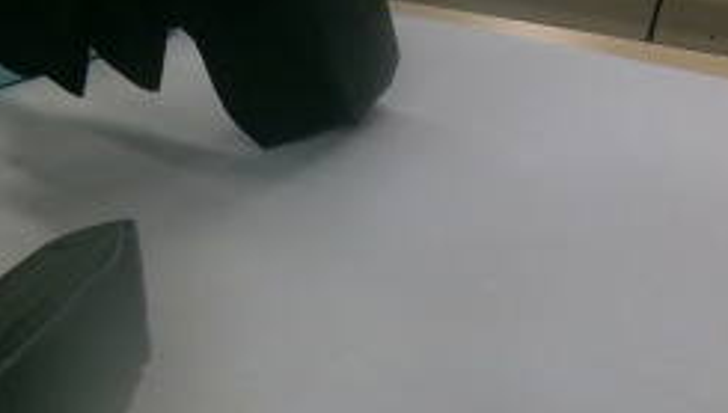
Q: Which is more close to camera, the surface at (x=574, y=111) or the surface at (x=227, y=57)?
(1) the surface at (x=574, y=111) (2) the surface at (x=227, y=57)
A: (2) the surface at (x=227, y=57)
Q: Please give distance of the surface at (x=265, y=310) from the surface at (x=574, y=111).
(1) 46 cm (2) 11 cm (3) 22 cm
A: (3) 22 cm
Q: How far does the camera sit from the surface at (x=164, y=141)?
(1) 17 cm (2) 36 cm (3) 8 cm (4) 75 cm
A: (2) 36 cm
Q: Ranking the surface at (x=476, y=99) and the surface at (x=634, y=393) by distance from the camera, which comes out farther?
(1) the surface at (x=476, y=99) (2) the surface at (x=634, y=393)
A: (1) the surface at (x=476, y=99)
